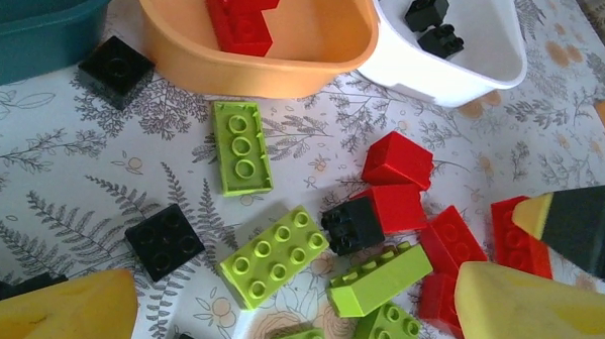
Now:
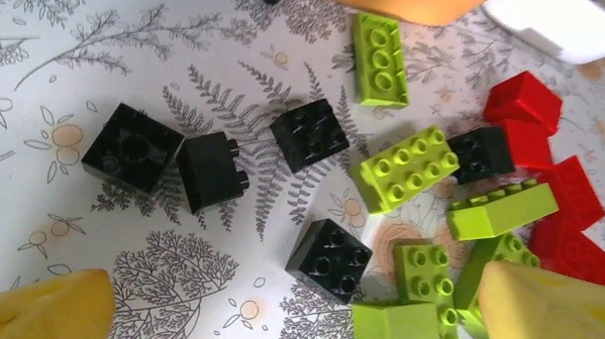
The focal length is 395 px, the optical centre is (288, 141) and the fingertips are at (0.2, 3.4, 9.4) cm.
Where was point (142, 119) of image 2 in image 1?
out of view
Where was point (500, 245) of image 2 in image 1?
[379, 317]
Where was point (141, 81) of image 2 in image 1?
out of view
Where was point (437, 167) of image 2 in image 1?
[303, 252]
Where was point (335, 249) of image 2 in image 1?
out of view
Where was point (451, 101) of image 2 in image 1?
[327, 169]
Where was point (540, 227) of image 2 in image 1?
[428, 282]
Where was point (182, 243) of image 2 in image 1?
out of view
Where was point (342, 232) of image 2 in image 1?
out of view
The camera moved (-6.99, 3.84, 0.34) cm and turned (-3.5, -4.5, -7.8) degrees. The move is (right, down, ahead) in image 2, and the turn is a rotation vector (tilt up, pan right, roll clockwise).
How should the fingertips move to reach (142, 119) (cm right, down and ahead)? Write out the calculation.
In image 1: out of view, so can't triangulate
Depth by eye ≈ 17.8 cm
Right of the camera = (x - centre x) * depth / focal length = (142 - 288) * 17.8 / 395 = -6.6 cm
Down from the camera = (y - centre y) * depth / focal length = (119 - 141) * 17.8 / 395 = -1.0 cm
Offset = (right, down, depth) - fingertips = (-6.6, -1.0, 17.8) - (0.2, 3.4, 9.4) = (-6.8, -4.4, 8.4) cm
Between the fingers? no
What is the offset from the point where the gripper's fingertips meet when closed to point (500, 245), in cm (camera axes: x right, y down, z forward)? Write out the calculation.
In image 1: (379, 317)
Lens distortion: small
Corrected for the turn = (379, 317) rotated by (3.5, 4.5, 7.8) degrees = (386, 304)
Shift in x = 386 - 500 = -114 px
Pixels from centre = 386 - 288 = 98 px
Depth = (focal length * move right - pixels from centre * move ahead) / shift = (395 * (-6.99) - 98 * 0.34) / (-114) = (-2761.05 - 33.32) / (-114) = -2794.37 / (-114) = 24.5 cm
Right of the camera ≈ 13.3 cm
Down from the camera ≈ 6.5 cm
Offset = (right, down, depth) - fingertips = (13.3, 6.5, 24.5) - (0.2, 3.4, 9.4) = (13.1, 3.1, 15.1) cm
Between the fingers? no
